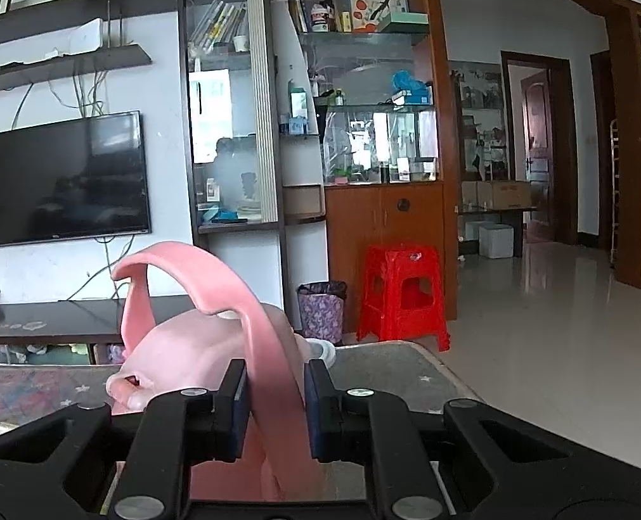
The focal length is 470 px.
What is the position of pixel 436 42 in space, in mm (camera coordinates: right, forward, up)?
(686, 2469, 1242)

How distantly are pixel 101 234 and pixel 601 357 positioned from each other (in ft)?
8.84

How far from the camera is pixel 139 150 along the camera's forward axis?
2.29m

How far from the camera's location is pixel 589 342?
7.481ft

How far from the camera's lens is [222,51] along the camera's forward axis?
1998mm

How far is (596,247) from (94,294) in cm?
467.2

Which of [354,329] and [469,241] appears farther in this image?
[469,241]

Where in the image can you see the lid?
[184, 360]

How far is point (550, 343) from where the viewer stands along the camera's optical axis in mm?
2341

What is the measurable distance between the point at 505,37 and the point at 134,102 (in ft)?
12.24

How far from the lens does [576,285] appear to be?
3271mm

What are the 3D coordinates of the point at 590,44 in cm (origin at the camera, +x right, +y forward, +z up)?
(299.7, 417.1, 231.2)

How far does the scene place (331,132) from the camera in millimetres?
2593

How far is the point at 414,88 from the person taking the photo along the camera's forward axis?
8.473ft

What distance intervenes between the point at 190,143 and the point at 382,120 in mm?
1221

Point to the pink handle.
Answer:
(254, 334)

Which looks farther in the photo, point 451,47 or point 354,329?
point 451,47

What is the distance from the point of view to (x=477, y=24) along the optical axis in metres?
4.07

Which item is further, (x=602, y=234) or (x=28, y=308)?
(x=602, y=234)
